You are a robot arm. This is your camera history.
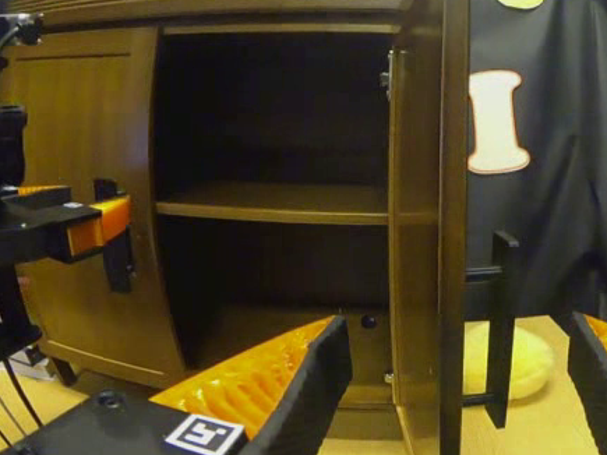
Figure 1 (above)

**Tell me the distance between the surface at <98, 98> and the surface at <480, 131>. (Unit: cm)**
91.4

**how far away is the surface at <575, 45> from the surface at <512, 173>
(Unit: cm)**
45.1

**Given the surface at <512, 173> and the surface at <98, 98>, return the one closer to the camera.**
surface at <98, 98>

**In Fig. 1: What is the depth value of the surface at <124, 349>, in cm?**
52.5

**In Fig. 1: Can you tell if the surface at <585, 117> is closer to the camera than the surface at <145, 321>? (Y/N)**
N.

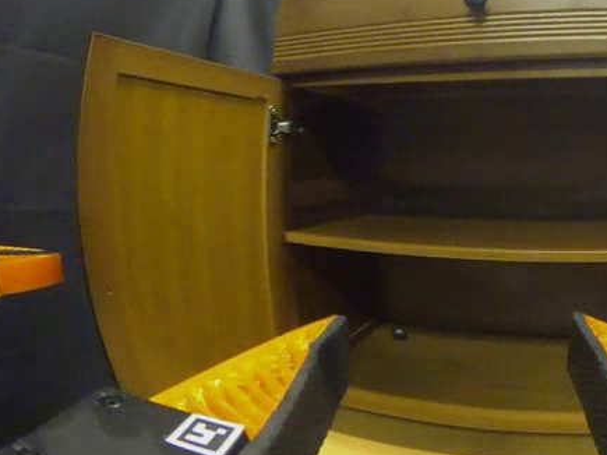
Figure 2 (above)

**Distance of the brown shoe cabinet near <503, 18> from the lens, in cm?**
39.0

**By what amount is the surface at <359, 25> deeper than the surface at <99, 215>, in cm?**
10.4

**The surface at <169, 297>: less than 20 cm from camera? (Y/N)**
N.

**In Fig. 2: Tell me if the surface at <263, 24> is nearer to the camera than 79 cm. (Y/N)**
N.

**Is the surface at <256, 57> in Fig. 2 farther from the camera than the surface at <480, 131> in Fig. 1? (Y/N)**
Y.

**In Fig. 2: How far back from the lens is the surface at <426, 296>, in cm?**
96.0

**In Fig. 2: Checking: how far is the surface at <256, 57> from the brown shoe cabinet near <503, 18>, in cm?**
106.4

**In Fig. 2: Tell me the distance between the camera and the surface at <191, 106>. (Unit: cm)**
45.5

